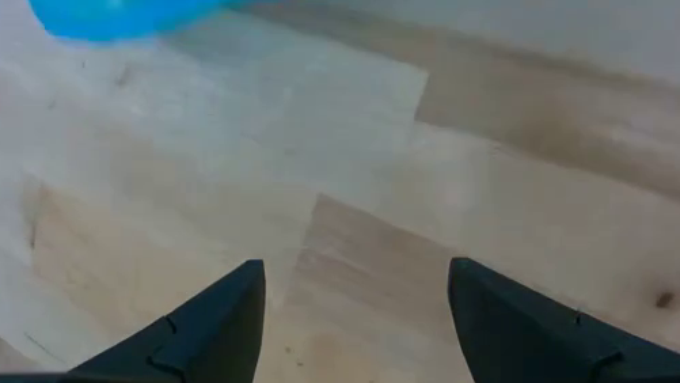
Pixel (x=190, y=26) appears at a camera distance of 5.8 inches.
Along the camera's viewing axis, pixel (x=582, y=140) is 4.4 inches out.
Of pixel (x=373, y=277) and pixel (x=118, y=137), the one farther from the camera is pixel (x=118, y=137).
Looking at pixel (x=592, y=247) and pixel (x=12, y=220), the one further back is pixel (x=12, y=220).
The Euclidean distance from pixel (x=225, y=228) to pixel (x=592, y=247) measures 4.4 inches.
